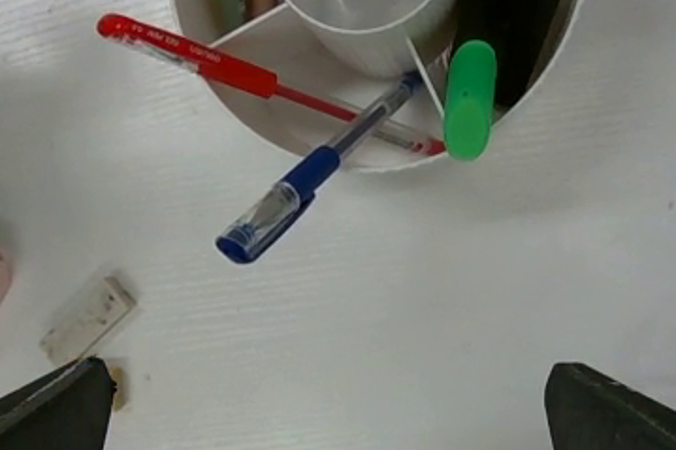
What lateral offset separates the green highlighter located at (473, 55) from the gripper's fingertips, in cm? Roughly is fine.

That's 5cm to the right.

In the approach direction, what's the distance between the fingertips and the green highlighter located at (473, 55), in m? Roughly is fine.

0.13m more.

